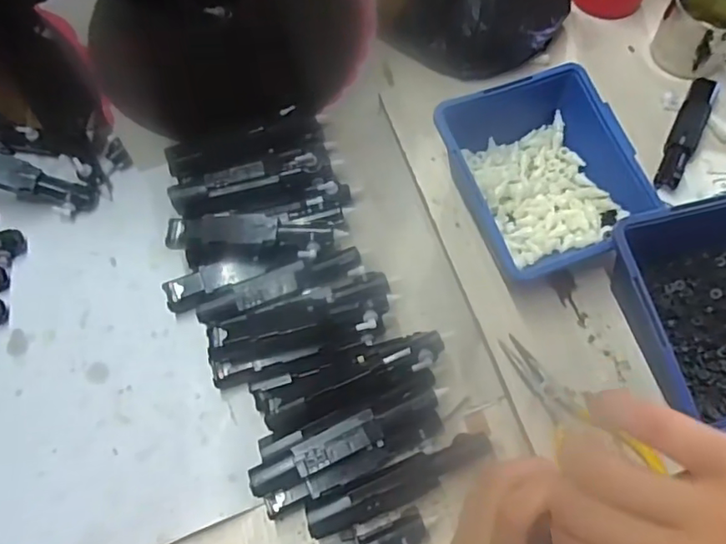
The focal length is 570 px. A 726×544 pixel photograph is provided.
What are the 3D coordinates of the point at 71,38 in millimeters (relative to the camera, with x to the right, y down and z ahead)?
(-182, -145, 355)

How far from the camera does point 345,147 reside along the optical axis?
0.477 m

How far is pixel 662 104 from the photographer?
0.479 metres

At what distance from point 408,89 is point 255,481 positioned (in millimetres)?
332

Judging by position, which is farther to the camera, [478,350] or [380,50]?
[380,50]

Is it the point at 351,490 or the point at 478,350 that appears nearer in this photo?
the point at 351,490

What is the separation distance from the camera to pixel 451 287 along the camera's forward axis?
16.63 inches

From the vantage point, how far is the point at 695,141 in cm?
44.8

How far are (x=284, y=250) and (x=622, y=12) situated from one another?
378 mm

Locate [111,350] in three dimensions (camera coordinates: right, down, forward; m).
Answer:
(-0.181, 0.057, 0.411)

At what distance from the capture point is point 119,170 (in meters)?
0.475

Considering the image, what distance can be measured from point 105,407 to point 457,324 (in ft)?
0.827

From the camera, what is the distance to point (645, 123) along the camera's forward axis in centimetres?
47.3

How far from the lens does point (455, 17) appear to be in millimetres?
470

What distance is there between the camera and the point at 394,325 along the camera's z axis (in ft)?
1.362

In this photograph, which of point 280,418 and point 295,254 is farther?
point 295,254

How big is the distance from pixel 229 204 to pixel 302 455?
7.62 inches

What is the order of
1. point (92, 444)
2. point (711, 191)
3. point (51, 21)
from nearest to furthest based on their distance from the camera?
point (51, 21), point (92, 444), point (711, 191)

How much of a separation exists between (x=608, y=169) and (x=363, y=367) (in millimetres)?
227

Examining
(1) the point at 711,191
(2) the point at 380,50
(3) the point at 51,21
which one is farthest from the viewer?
(2) the point at 380,50

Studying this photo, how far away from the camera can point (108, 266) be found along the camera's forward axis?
17.35 inches

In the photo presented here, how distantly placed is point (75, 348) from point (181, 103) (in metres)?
0.195

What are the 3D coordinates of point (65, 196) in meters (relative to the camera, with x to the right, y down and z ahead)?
(-0.234, -0.059, 0.450)
